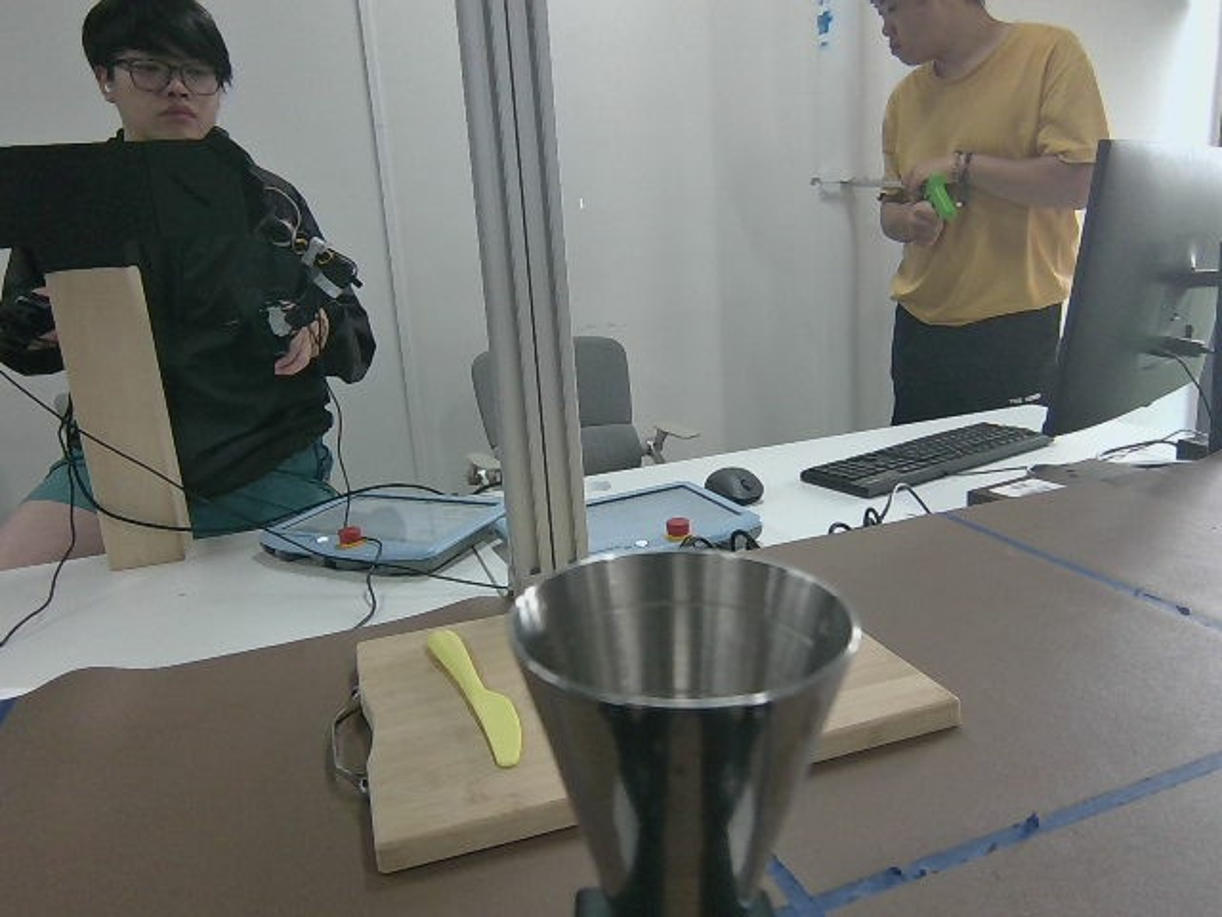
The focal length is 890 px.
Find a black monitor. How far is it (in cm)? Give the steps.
Pixel: (1142, 300)
Edges: (1122, 413), (1175, 145)
Apparent size = √((1175 − 1122)² + (413 − 145)²) = 273 px
Physical size ≈ 31.0 cm
Depth = focal length × physical size ÷ apparent size = 890 × 31.0 ÷ 273 = 101.1 cm
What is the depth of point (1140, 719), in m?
0.509
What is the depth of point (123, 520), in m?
1.178
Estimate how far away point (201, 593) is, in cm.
108.6
